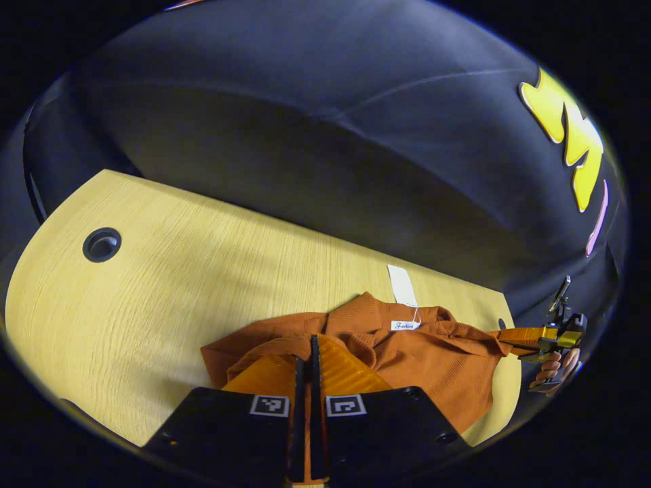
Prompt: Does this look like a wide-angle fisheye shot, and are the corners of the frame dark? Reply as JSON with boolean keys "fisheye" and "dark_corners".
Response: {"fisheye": true, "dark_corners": true}

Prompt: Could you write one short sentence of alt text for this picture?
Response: A fisheye view of a robotic gripper over a rust-orange garment on a light wooden table, with dark fabric behind it.

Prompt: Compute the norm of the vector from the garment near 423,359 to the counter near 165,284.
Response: 31.4 cm

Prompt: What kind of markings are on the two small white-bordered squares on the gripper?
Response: Black-and-white fiducial marker patterns

